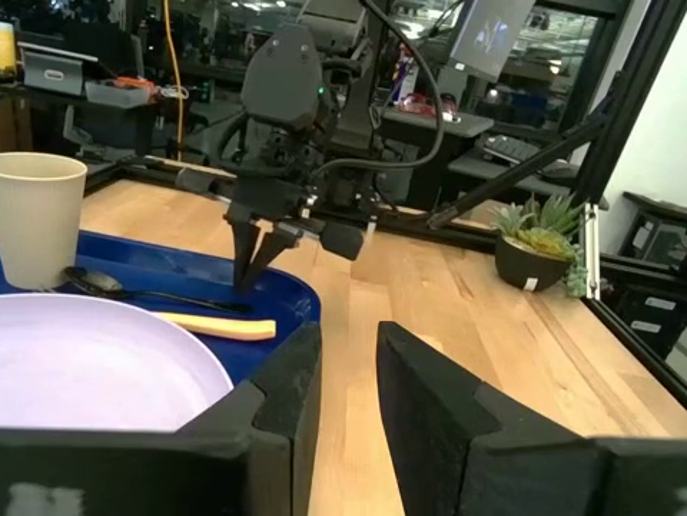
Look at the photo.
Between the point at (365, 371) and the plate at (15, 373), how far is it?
Best guess: 0.279 m.
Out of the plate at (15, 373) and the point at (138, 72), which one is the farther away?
The point at (138, 72), it's more distant.
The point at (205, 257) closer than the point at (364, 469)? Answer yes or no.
no
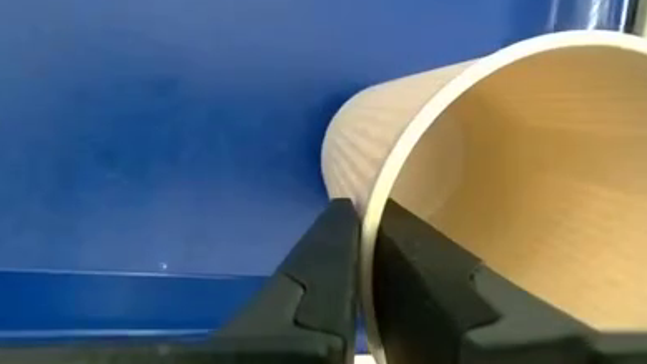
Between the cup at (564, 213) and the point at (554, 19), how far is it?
Best guess: 0.116 m.
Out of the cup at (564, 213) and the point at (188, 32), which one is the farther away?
The point at (188, 32), it's more distant.
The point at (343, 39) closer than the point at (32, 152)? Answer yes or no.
no
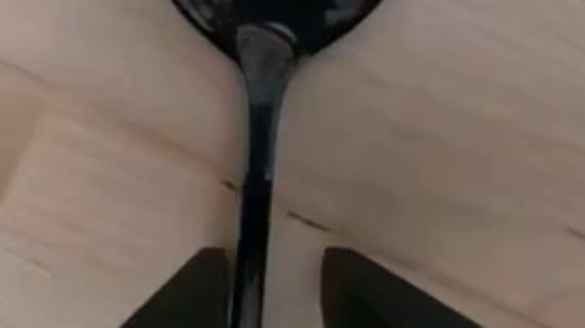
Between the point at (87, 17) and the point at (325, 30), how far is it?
Best guess: 0.035 m.
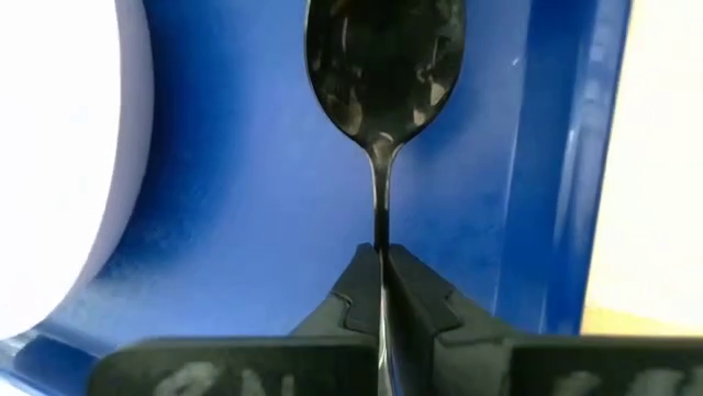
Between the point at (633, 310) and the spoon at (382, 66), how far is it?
Best guess: 0.105 m.
